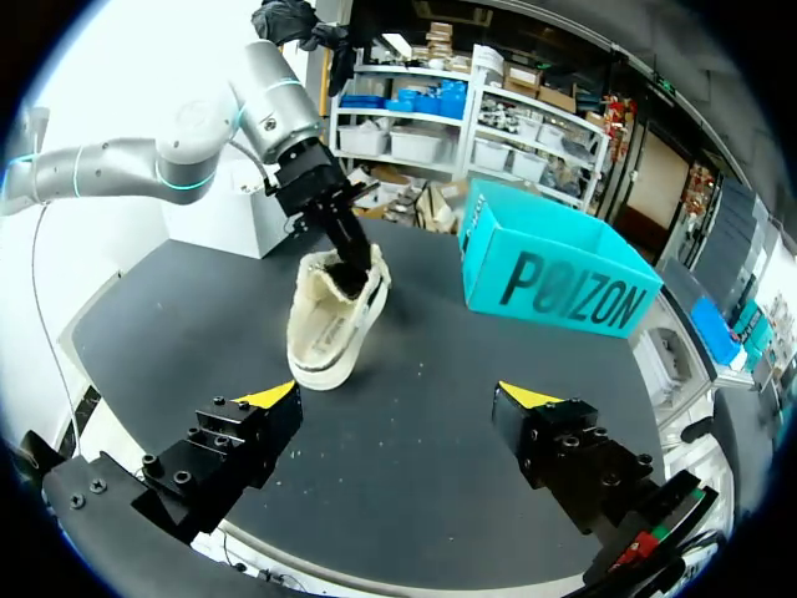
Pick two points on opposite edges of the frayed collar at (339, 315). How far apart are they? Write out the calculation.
Actual size ≈ 10.5 cm
Edges: (292, 306), (373, 322)
Apparent size = sqrt((373 - 292)^2 + (322 - 306)^2) = 83 px
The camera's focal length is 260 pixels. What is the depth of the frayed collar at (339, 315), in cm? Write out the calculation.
Distance = focal length * actual size / apparent size = 260 * 10.5 / 83 = 32.9 cm
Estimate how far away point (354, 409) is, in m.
0.278
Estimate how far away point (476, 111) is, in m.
1.666
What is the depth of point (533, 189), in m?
1.692
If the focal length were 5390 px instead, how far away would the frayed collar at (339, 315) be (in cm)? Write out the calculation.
Distance = focal length * actual size / apparent size = 5390 * 10.5 / 83 = 681.9 cm
